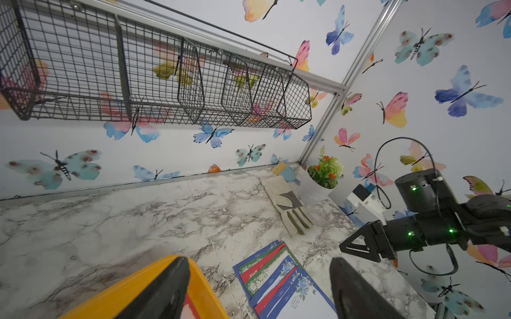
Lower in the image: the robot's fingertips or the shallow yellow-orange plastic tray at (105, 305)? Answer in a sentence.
In the image, the shallow yellow-orange plastic tray at (105, 305) appears lower than the robot's fingertips.
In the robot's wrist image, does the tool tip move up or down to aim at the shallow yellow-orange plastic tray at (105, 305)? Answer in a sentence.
In the wrist camera frame, the gripper points at the shallow yellow-orange plastic tray by going down.
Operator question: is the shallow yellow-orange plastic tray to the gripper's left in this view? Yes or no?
Yes
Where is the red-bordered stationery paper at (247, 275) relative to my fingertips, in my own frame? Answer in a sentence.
The displacement from the fingertips to the red-bordered stationery paper at (247, 275) in the end-effector frame is 1.0 inches to the left, 13.9 inches down and 8.7 inches forward.
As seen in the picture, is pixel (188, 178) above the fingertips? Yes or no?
Yes.
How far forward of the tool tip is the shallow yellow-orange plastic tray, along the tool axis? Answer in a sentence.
Counting only the direction the gripper points, the shallow yellow-orange plastic tray is ahead of the jaw tips by 3.9 inches.
